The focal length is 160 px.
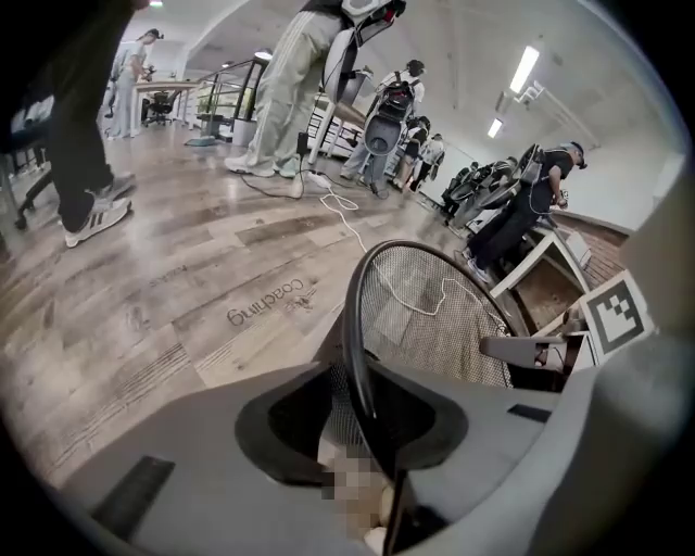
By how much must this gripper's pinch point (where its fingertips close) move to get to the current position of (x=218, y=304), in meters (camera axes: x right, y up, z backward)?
(-0.290, -0.001, -0.192)

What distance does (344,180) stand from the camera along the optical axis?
155.2cm

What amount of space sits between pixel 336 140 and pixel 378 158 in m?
1.436

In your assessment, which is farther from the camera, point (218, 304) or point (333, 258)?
point (333, 258)

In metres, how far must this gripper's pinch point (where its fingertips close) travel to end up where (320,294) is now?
0.343

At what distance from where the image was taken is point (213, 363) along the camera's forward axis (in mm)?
229

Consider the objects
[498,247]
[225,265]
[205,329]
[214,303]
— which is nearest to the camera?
[205,329]

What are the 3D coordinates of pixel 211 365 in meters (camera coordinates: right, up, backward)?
(-0.246, -0.155, -0.224)

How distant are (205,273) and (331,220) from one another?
1.925 feet

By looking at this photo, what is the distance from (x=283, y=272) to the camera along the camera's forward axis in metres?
0.442

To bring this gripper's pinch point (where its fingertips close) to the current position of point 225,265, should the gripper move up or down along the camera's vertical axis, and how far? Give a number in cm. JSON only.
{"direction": "up", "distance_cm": 9.0}

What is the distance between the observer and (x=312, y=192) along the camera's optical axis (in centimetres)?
94.3

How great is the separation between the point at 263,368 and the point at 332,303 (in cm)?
23.5

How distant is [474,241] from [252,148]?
2.094 meters

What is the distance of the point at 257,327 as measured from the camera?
31.3cm

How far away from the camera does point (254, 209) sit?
58.6 cm

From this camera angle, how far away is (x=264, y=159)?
2.547ft

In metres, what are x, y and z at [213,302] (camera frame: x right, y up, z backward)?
(-0.295, -0.050, -0.299)

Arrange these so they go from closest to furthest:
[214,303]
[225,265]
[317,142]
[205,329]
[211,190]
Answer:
[205,329]
[214,303]
[225,265]
[211,190]
[317,142]

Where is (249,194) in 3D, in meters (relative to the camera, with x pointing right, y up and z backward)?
(-0.459, 0.394, -0.645)

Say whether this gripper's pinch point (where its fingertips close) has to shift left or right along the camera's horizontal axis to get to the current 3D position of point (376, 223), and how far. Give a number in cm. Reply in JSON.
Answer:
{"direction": "right", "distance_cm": 17.6}

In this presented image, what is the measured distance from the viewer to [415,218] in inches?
67.44

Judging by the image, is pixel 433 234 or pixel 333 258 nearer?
pixel 333 258

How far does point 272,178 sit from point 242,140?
1.100 meters

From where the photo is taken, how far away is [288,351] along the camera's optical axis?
30.9cm

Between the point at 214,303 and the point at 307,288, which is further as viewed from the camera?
the point at 307,288

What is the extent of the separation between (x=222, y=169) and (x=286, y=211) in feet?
1.968
